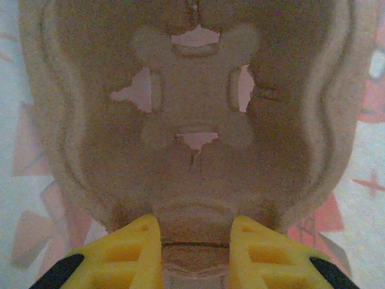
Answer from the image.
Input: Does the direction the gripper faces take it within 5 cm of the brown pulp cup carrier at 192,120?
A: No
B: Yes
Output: B
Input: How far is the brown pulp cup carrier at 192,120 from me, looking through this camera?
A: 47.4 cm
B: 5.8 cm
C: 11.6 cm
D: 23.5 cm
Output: C
